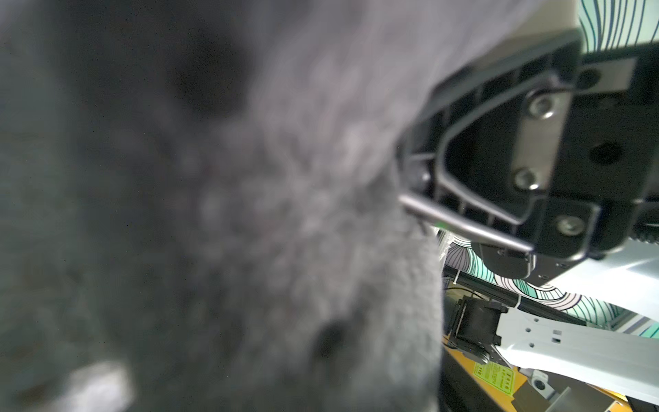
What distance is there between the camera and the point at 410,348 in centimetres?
6.4

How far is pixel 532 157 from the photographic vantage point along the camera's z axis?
85 millimetres

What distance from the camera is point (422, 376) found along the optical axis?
64 mm

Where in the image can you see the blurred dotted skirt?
[249,213]

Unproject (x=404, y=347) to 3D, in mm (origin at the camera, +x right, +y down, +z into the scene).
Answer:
(22, 36, 63)

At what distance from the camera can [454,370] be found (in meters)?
0.071

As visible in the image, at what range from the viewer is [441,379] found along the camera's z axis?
0.070 meters

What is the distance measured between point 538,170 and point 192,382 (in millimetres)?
122

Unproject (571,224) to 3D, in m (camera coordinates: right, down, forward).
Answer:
(0.092, 0.006, 0.086)

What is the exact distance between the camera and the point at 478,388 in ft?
0.214

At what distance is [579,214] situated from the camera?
0.276 feet

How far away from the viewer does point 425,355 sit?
2.61 inches

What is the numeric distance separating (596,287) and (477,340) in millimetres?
273

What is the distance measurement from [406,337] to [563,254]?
74 mm
